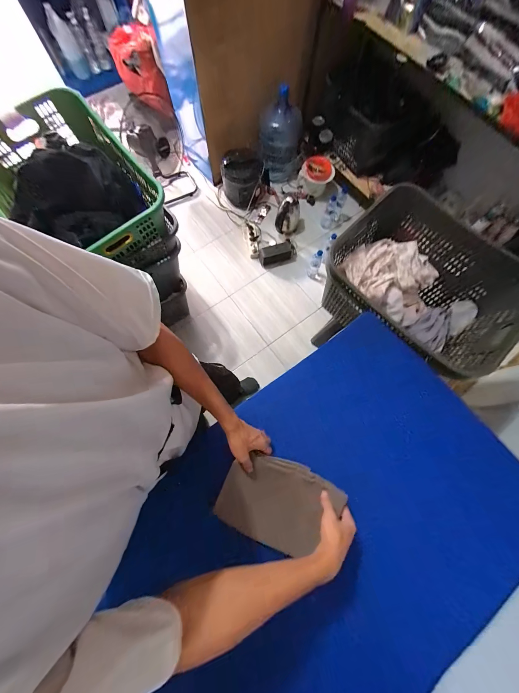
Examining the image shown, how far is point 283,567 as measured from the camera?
0.390 m

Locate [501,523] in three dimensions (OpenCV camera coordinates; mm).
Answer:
(521, 382, 537)

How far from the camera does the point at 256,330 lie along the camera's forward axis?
1537 millimetres

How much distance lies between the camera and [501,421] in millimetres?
975

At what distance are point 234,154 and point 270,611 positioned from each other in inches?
76.00

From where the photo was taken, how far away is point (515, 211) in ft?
4.531

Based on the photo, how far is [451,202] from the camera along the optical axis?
157.9cm

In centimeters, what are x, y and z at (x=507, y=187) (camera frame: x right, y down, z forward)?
(136.4, -87.7, 137.2)

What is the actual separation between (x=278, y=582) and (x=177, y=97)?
2.541m

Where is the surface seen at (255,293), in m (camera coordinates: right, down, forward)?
(-0.028, -0.333, 1.566)

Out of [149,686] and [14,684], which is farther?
[149,686]

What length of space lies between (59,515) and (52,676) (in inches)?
4.87

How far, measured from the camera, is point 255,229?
160.0cm

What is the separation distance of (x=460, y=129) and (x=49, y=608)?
219.8cm

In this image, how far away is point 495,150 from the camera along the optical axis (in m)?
1.340

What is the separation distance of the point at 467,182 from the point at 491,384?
46.89 inches

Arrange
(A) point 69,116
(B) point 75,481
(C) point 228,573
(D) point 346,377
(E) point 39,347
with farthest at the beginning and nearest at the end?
(A) point 69,116
(D) point 346,377
(C) point 228,573
(B) point 75,481
(E) point 39,347

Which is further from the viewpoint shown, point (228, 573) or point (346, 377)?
point (346, 377)

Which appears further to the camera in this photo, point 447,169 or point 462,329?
point 447,169

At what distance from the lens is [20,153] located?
2.750 feet

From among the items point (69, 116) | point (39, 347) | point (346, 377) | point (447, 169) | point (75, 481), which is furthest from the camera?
point (447, 169)

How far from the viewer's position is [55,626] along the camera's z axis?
20.7cm

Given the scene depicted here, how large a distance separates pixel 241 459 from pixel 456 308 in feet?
3.022
